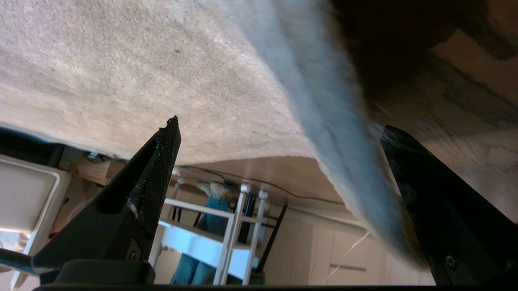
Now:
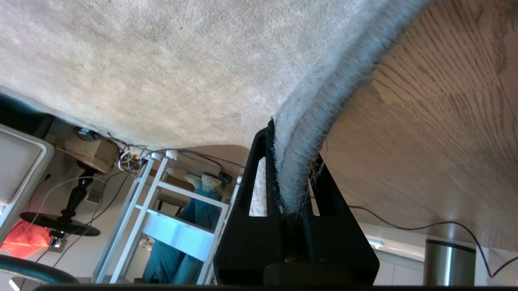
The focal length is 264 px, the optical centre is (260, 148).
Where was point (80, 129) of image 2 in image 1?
[89, 153]
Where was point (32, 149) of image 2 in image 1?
[47, 179]
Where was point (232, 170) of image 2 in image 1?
[235, 180]
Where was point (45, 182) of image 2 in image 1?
[65, 205]
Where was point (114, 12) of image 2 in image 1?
[62, 76]
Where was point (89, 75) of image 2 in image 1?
[73, 117]
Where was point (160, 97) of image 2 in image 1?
[139, 131]
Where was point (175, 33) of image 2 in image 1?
[120, 90]
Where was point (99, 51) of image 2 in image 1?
[69, 102]
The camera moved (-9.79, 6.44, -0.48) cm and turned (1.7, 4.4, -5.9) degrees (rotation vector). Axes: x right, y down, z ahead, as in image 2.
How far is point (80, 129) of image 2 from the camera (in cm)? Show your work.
In image 1: (89, 153)
Lens distortion: small
Without the rotation = (89, 153) rotated by (-1.7, -4.4, 5.9) degrees = (59, 142)
Parallax in x = 59 - 80 = -21 px
Pixels from centre = 59 - 260 = -201 px
Depth = (focal length · move right - pixels from centre · move ahead) / parallax = (264 · (-9.79) - (-201) · (-0.48)) / (-21) = (-2584.56 - 96.48) / (-21) = -2681.04 / (-21) = 127.7 cm
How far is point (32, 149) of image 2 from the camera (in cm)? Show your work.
In image 1: (47, 179)
Lens distortion: small
Without the rotation = (47, 179) rotated by (-1.7, -4.4, 5.9) degrees = (8, 165)
Parallax in x = 8 - 32 = -24 px
Pixels from centre = 8 - 260 = -252 px
Depth = (focal length · move right - pixels from centre · move ahead) / parallax = (264 · (-9.79) - (-252) · (-0.48)) / (-24) = (-2584.56 - 120.96) / (-24) = -2705.52 / (-24) = 112.7 cm
